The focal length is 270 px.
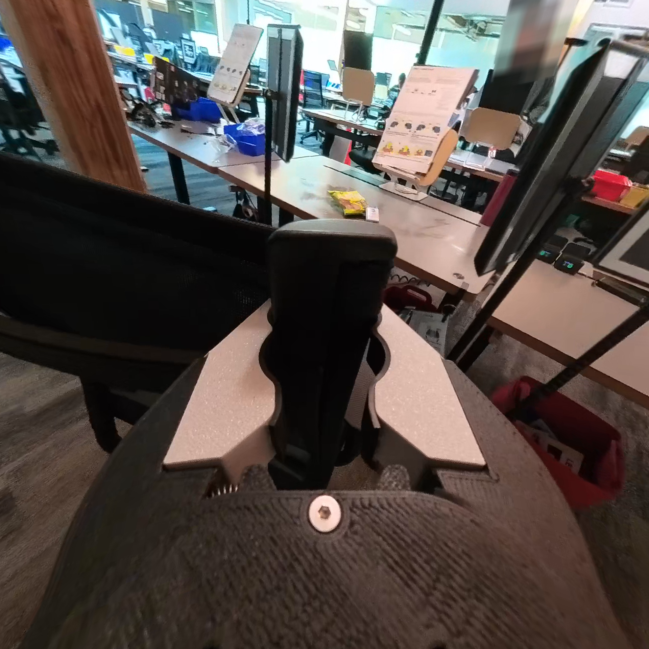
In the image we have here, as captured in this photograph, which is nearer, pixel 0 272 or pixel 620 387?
pixel 0 272

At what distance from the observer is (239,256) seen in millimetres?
174

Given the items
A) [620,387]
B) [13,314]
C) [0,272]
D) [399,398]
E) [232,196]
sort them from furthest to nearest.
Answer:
[232,196] → [620,387] → [13,314] → [0,272] → [399,398]

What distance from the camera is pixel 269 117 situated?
89.1 cm

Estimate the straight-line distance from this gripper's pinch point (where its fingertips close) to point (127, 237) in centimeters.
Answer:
14.7

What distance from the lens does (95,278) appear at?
8.37 inches

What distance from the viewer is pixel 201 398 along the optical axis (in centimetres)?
7.7

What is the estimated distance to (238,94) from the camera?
1693 mm

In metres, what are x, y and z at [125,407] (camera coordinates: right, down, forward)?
(-0.234, 0.098, 0.322)

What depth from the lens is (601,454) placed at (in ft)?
3.504

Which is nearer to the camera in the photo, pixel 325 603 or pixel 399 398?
pixel 325 603

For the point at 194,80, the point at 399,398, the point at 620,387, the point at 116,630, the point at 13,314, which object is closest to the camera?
the point at 116,630

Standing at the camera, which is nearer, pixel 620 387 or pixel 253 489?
pixel 253 489

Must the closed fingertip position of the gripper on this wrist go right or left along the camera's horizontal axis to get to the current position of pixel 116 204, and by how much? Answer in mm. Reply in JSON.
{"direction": "left", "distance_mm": 134}

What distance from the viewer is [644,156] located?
7.498 feet

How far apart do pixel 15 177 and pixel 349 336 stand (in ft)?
0.841

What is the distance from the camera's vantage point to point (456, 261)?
35.78 inches

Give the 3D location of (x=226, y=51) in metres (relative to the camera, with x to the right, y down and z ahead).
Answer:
(-0.630, -1.754, 1.752)

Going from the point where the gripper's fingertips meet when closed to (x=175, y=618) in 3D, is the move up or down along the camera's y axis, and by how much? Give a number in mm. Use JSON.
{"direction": "down", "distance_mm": 56}

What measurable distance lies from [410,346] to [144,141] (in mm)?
5122

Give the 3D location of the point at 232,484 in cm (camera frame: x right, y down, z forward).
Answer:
(-2.2, 3.9, 6.5)

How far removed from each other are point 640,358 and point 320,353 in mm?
1034

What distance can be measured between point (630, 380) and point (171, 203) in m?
0.982

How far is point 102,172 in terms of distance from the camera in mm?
916

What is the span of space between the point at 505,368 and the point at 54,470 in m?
2.144

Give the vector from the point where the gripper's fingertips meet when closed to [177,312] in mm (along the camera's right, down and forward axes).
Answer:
(-112, 5, 55)

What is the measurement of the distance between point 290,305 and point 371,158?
3.575 metres
